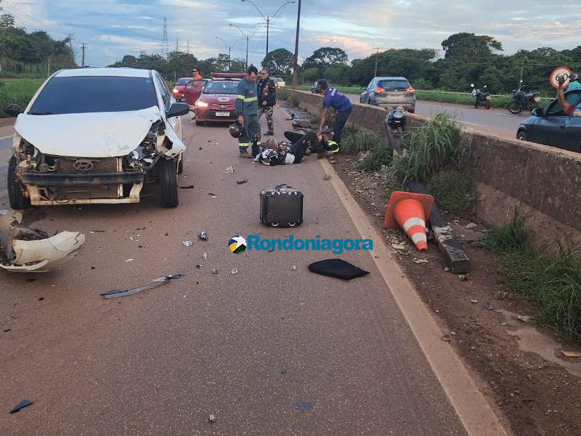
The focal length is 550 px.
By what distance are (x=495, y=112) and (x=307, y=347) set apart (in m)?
30.4

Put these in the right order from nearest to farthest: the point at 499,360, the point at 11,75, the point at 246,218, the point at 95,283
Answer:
1. the point at 499,360
2. the point at 95,283
3. the point at 246,218
4. the point at 11,75

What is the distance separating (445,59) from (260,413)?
71456mm

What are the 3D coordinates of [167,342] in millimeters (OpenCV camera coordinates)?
(-816, 823, 3657)

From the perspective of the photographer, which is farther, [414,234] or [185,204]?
[185,204]

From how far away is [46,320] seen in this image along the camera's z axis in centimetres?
392

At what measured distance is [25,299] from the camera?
429 centimetres

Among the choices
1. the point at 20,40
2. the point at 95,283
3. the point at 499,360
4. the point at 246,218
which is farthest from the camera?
the point at 20,40

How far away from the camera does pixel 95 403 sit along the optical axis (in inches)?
116

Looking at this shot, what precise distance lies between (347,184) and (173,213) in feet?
11.4

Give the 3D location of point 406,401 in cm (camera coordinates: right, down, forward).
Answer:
(64, 101, 307)

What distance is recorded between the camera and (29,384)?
3.11 meters

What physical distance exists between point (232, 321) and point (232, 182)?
212 inches

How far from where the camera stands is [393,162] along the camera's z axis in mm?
8958

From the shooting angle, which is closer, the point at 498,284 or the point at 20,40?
the point at 498,284

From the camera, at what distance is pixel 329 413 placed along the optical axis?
293 centimetres

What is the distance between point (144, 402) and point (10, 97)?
75.2 ft

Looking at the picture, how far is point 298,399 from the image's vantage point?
306 cm

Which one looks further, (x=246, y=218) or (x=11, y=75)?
(x=11, y=75)

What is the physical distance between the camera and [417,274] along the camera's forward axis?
5159 mm

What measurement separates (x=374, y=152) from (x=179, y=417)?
8413mm

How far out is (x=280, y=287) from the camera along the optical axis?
15.4 ft

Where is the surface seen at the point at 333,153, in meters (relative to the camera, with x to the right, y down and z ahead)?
(0.97, -1.47, 12.53)
